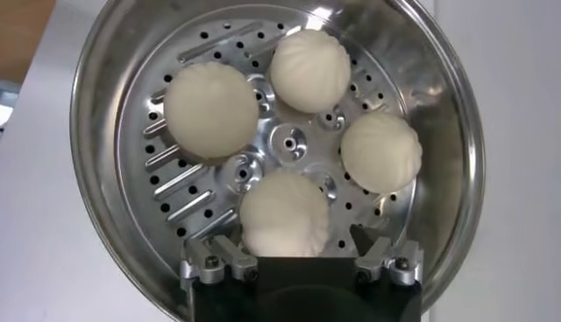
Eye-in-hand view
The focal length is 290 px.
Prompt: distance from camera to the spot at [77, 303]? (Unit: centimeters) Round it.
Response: 31 centimeters

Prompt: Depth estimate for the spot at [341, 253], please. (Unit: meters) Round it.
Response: 0.26 meters

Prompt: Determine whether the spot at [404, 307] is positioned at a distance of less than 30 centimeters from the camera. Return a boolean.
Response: true

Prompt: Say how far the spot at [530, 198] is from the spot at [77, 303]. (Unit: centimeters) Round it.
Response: 55 centimeters

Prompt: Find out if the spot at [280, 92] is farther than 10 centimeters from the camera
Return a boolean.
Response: true

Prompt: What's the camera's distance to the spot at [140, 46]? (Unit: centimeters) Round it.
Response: 22 centimeters

